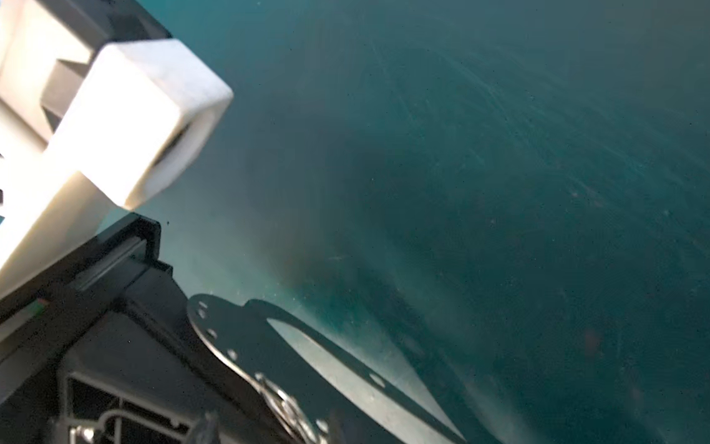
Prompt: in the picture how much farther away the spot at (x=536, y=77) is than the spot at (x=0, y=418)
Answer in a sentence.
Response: The extra depth of the spot at (x=536, y=77) over the spot at (x=0, y=418) is 115 millimetres.

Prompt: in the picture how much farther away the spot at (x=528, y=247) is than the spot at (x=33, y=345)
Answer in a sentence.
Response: The extra depth of the spot at (x=528, y=247) over the spot at (x=33, y=345) is 89 millimetres.

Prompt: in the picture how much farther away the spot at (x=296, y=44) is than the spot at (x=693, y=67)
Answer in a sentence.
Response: The extra depth of the spot at (x=296, y=44) over the spot at (x=693, y=67) is 90 millimetres.

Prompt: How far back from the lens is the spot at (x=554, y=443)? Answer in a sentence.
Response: In camera coordinates, the spot at (x=554, y=443) has a depth of 184 millimetres.

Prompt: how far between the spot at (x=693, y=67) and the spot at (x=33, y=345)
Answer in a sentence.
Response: The distance from the spot at (x=693, y=67) to the spot at (x=33, y=345) is 252 millimetres.

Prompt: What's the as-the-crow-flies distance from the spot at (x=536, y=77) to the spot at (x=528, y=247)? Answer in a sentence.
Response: The segment joining the spot at (x=536, y=77) and the spot at (x=528, y=247) has a length of 74 millimetres.

